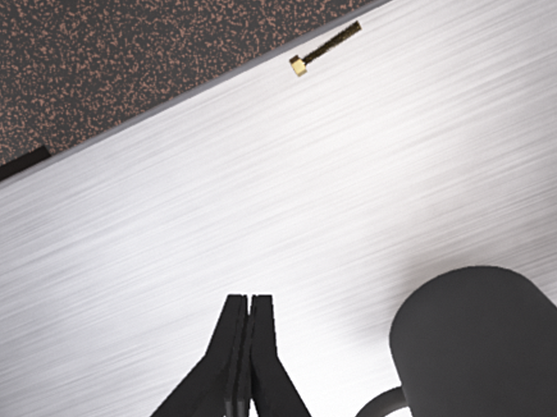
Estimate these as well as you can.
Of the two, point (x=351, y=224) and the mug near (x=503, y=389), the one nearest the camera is the mug near (x=503, y=389).
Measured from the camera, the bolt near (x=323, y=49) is 149 mm away.
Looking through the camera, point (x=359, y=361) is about 209 mm away.
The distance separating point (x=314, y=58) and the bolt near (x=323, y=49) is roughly 4 mm.
